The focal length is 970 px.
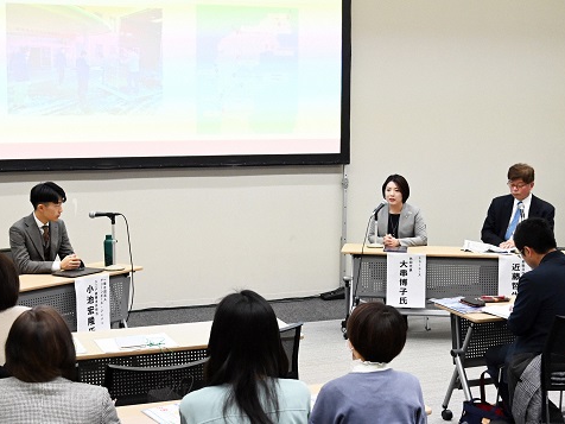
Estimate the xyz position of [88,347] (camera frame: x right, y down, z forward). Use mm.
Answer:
(-898, 626, 4472)

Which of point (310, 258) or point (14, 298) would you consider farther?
point (310, 258)

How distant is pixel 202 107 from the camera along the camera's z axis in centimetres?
814

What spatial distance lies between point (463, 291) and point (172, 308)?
2515mm

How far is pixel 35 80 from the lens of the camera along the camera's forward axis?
755 centimetres

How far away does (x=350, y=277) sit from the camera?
7375mm

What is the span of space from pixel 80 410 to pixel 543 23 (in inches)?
299

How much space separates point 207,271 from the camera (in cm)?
836

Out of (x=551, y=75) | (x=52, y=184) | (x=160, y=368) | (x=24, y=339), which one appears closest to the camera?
(x=24, y=339)

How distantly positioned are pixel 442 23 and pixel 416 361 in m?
3.62

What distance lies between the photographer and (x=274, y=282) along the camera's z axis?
8.63m

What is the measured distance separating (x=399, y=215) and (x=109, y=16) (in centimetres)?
281

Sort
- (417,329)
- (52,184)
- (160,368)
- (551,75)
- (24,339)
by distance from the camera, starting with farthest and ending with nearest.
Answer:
(551,75)
(417,329)
(52,184)
(160,368)
(24,339)

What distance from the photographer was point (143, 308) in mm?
8150

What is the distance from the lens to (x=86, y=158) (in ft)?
25.4

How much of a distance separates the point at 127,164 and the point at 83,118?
510mm

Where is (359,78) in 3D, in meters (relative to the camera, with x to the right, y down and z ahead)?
(0.69, -1.19, 8.70)

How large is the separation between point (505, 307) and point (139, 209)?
11.8ft

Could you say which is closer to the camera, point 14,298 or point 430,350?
point 14,298

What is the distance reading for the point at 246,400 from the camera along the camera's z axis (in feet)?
8.97

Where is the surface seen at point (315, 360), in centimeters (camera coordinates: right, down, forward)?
(23, 102, 670)

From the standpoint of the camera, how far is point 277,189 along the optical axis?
8.52m

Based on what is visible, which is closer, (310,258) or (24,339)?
(24,339)
